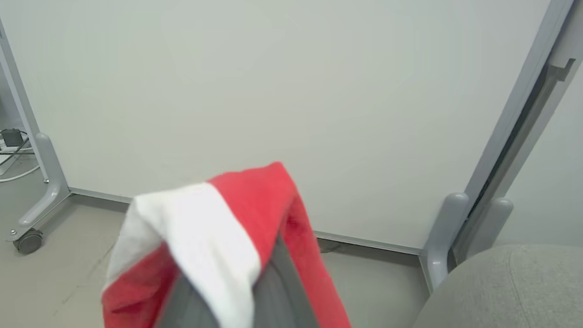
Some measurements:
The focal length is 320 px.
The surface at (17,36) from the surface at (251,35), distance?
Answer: 50.2 centimetres
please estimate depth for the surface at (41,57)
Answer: 58.9 centimetres
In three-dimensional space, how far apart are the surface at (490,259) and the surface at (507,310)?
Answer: 8.2 centimetres
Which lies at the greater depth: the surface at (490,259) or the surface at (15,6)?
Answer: the surface at (15,6)
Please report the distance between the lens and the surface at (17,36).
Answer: 56.9 centimetres
